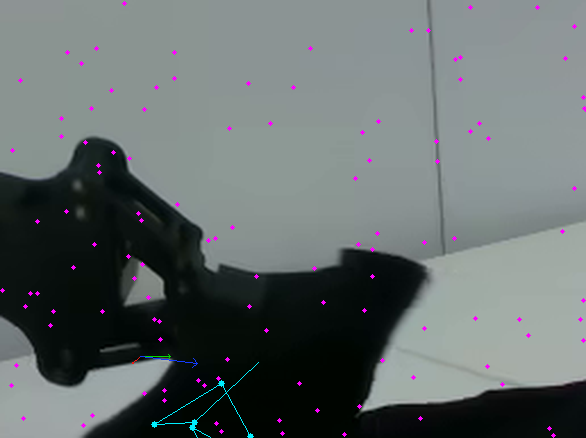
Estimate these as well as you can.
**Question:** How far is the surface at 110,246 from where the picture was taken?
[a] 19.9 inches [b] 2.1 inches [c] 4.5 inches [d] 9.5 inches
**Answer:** a

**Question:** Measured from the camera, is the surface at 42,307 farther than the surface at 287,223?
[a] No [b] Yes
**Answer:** a

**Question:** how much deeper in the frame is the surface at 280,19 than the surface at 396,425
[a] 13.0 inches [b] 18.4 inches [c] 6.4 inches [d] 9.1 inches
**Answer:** a

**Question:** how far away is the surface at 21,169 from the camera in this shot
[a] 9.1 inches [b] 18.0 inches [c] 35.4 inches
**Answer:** c

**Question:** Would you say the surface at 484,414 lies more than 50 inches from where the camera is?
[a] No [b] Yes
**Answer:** a

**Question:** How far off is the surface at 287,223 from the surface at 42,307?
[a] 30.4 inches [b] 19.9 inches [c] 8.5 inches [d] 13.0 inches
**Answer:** b

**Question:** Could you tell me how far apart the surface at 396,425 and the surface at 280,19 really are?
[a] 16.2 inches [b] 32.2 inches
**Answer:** a

